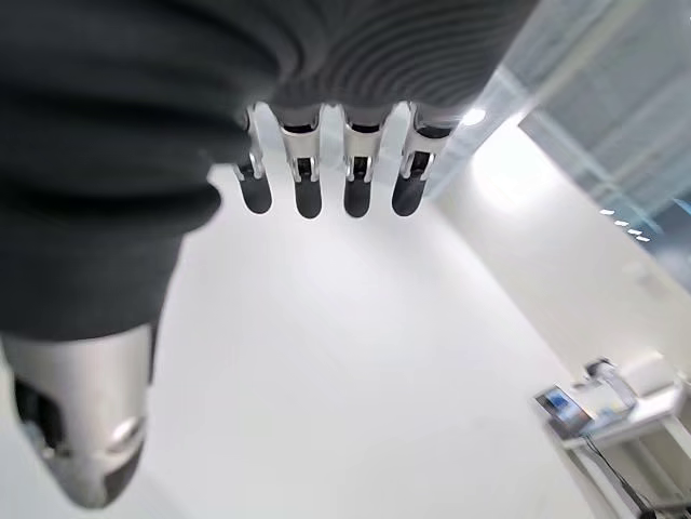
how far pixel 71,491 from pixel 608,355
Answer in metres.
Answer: 2.156
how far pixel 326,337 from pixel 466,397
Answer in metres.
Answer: 0.545
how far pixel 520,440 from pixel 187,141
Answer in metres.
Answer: 1.382
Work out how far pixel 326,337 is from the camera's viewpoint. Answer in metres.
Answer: 0.881
